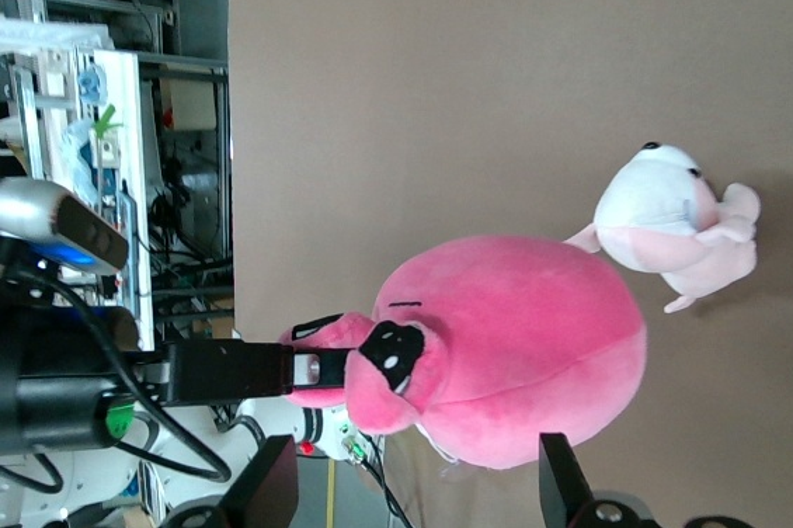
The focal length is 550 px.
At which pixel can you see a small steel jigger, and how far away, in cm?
Can't see any small steel jigger.
